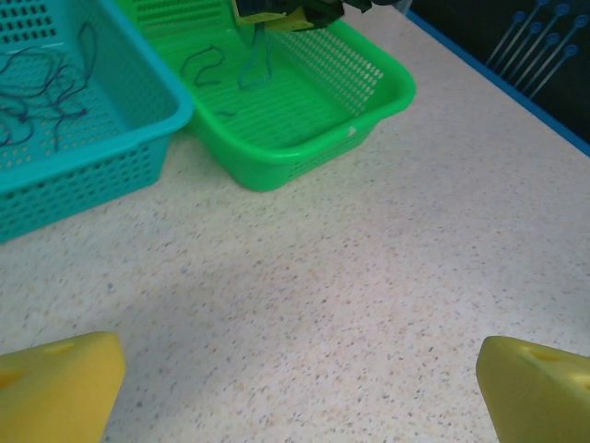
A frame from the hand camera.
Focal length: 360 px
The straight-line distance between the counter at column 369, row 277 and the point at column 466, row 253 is 5.2 in.
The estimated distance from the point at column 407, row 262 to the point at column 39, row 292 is 13.8 in.
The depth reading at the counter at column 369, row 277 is 14.6 in.
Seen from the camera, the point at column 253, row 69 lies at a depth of 21.1 in.
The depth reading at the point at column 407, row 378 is 12.5 in.
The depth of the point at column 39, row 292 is 11.9 in.
